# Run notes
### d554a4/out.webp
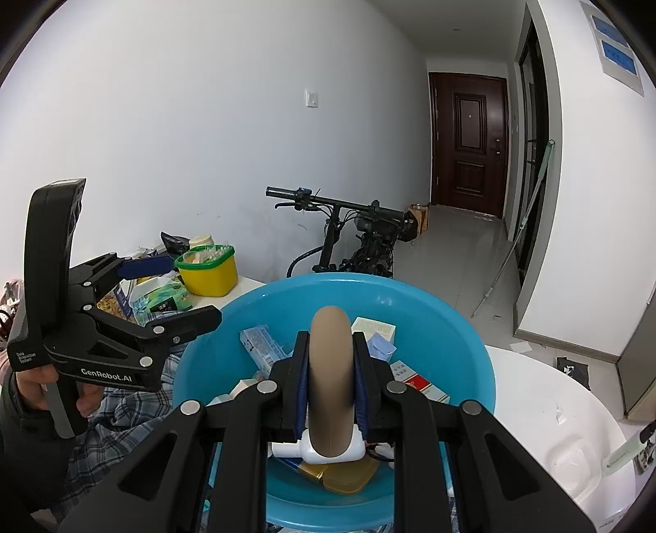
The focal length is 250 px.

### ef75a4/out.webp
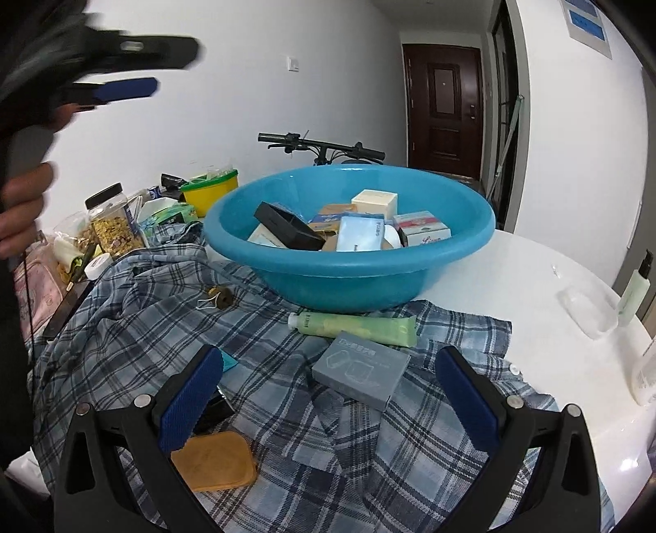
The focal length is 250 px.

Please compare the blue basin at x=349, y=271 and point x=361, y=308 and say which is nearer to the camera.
the blue basin at x=349, y=271
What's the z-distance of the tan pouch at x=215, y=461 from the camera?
about 0.12 m
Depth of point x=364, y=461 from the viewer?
about 0.14 m
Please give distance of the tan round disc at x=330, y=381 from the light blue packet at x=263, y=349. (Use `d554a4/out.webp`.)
about 0.25 m
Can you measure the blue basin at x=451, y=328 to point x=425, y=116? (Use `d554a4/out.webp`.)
about 3.54 m
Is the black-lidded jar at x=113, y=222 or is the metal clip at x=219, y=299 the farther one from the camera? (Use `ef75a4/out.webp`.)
the black-lidded jar
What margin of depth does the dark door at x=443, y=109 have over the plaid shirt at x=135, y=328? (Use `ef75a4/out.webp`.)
about 2.60 m
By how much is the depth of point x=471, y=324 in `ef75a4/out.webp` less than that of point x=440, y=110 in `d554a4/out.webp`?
2.63 m
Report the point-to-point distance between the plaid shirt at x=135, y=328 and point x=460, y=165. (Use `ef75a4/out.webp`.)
about 4.13 m
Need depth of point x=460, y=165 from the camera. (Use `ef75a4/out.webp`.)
about 3.21 m
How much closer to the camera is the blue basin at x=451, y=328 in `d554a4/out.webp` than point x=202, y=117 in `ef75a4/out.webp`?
0.45 m
